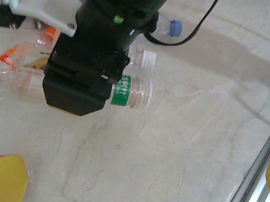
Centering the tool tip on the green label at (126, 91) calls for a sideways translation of 2.3 centimeters to the left.
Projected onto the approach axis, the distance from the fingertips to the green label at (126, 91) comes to 19.7 centimeters.
